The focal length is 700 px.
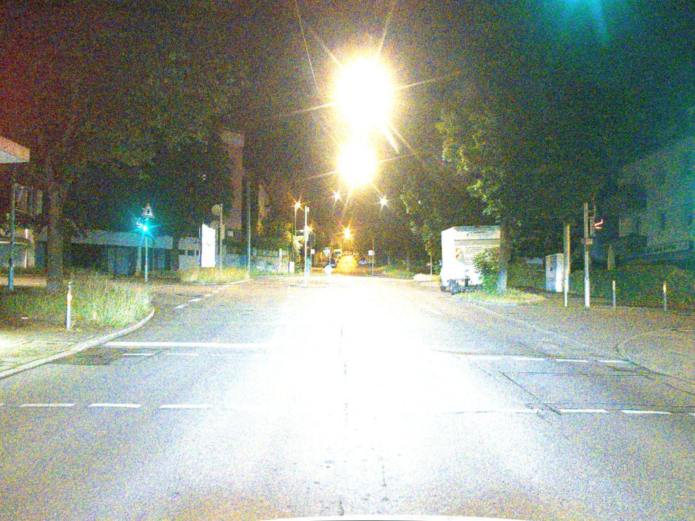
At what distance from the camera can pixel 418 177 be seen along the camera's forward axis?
142 feet

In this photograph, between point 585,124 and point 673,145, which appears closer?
point 585,124

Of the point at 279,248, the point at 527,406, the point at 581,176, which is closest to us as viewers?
the point at 527,406

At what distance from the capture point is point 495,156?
30.1 meters

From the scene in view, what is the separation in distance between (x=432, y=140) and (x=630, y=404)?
3621 centimetres

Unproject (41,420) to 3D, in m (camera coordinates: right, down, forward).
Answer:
(-2.89, 1.44, 6.71)

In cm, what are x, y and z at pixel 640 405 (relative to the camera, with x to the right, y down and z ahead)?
(325, 153, 769)

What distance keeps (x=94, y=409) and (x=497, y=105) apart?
2210 cm

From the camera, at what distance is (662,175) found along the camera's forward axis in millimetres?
41861

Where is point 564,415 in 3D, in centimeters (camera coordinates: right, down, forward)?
(221, 151, 709)

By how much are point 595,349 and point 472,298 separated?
14492mm

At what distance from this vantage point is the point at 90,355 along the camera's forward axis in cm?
1125

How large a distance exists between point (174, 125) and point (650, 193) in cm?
3187

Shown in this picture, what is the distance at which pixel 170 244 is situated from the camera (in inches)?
2440

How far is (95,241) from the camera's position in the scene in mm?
56375

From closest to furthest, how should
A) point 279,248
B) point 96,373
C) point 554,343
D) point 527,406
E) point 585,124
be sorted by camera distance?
point 527,406 → point 96,373 → point 554,343 → point 585,124 → point 279,248

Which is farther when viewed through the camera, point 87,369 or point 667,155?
point 667,155

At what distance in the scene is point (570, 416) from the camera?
7041 millimetres

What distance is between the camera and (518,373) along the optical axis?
9.78 meters

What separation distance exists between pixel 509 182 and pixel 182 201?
28.1 metres

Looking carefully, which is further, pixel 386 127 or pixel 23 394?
pixel 386 127

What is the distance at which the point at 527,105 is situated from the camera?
24.7 meters

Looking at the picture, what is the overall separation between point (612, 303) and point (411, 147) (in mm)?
20635
